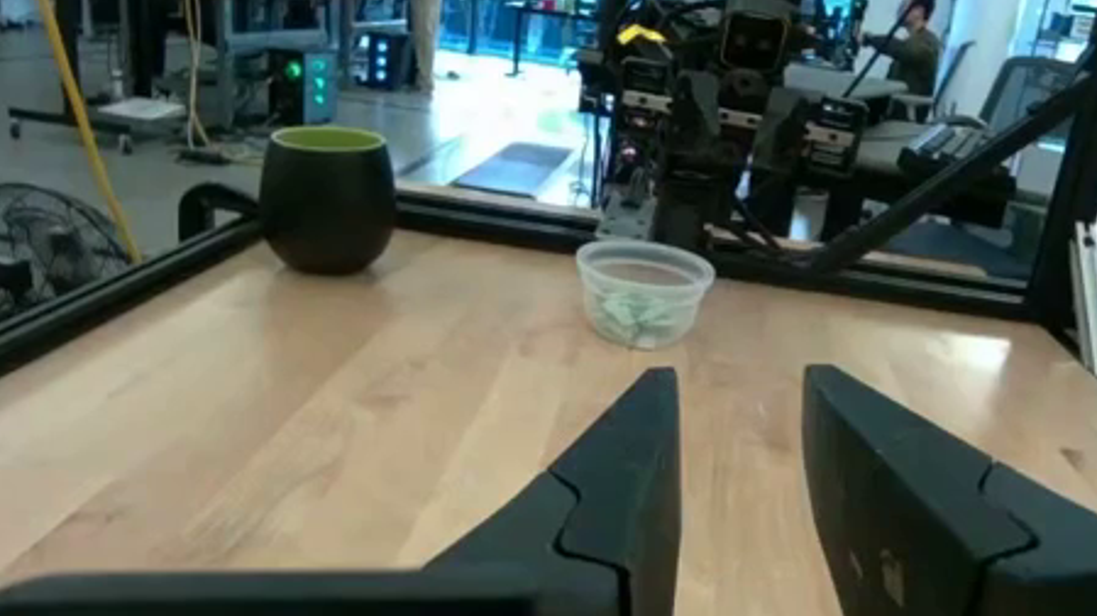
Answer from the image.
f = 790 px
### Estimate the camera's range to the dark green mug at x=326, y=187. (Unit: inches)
About 23.2 in.

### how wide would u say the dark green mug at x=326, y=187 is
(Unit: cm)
About 9.8 cm.

